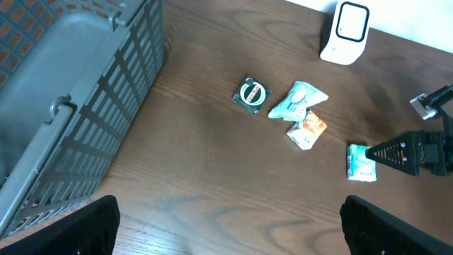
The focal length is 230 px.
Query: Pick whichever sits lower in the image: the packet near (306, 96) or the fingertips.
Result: the fingertips
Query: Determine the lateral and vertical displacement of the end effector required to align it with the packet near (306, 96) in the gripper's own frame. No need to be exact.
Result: right 0.17 metres, down 0.09 metres
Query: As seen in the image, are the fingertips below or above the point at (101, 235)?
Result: above
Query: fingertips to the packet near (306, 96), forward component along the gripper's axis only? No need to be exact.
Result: 0.40 metres
